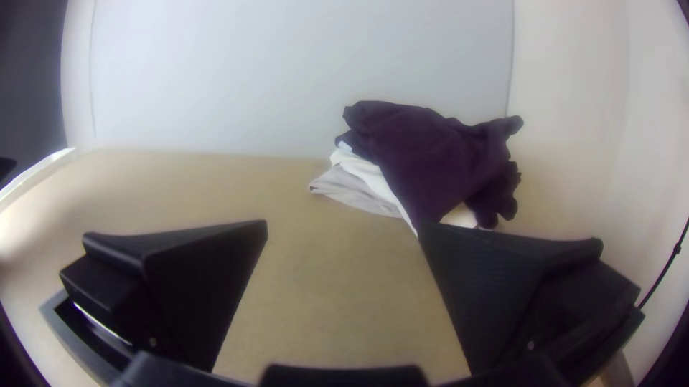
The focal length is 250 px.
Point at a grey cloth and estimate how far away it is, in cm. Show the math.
Location: (338, 184)
Endpoints: (353, 206), (363, 180)
Apparent span = sqrt((363 - 353)^2 + (206 - 180)^2) = 28 px
Real span: about 4.4 cm
Depth = focal length * real span / apparent span = 250 * 4.4 / 28 = 39.3 cm
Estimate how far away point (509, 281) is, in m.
0.05
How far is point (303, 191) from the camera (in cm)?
41.9
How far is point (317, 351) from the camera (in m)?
0.16
